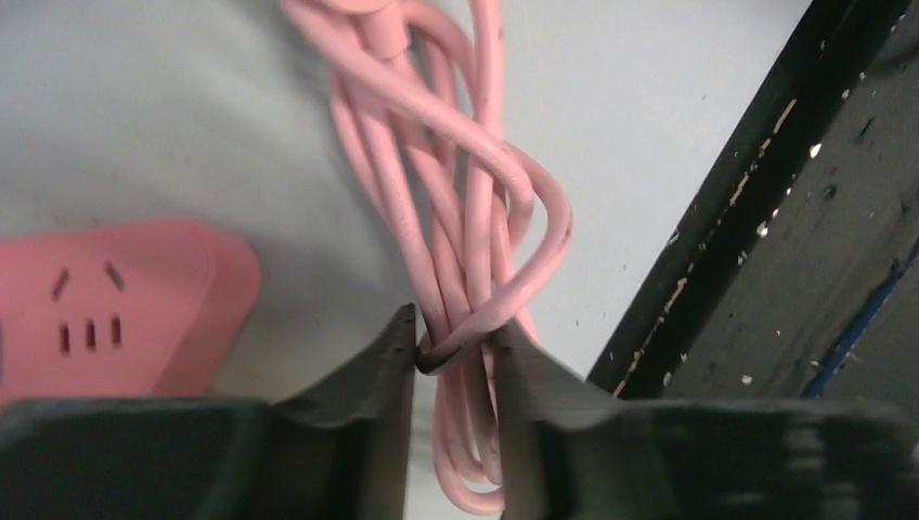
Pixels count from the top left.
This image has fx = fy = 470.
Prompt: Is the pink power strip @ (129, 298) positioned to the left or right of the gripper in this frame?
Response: That's left.

